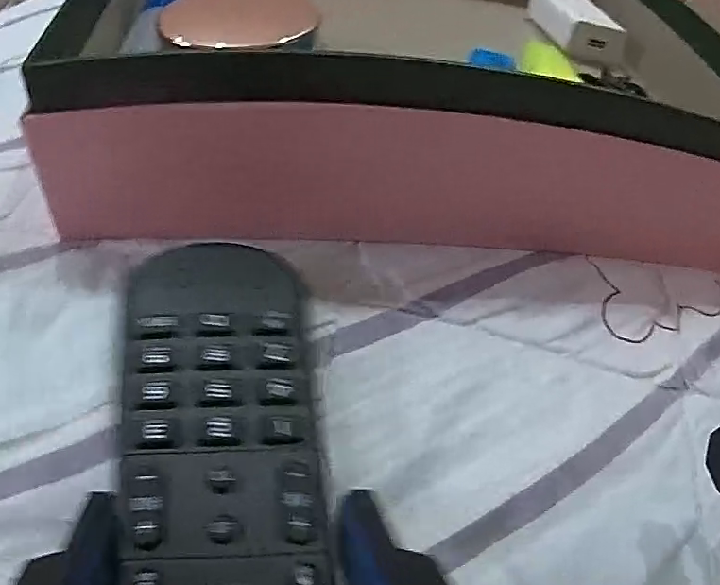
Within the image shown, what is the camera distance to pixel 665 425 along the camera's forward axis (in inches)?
5.81

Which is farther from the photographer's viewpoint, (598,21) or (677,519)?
(598,21)

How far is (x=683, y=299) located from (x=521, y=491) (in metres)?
0.103

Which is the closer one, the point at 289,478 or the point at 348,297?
the point at 289,478

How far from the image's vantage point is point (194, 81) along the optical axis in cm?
13.0

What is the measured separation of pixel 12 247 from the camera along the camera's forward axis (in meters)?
0.151

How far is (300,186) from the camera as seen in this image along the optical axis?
0.511ft

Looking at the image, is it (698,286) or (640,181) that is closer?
(640,181)

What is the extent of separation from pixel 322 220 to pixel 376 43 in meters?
0.135

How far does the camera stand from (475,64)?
13.7cm

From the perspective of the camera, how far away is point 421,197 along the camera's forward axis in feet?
0.534

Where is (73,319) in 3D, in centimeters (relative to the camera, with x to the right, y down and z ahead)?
(-7.4, 0.6, 13.8)

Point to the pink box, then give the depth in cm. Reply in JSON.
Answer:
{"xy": [419, 180], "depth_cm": 15.9}

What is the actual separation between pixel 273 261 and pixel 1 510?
8.9 cm

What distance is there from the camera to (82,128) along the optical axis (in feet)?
0.433

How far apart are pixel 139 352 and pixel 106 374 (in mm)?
15

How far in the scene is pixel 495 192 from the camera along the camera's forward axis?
16.4 cm

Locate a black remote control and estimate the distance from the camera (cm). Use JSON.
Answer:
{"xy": [224, 568], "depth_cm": 9.6}

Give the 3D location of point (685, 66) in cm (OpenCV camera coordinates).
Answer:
(17.8, -12.0, 25.7)
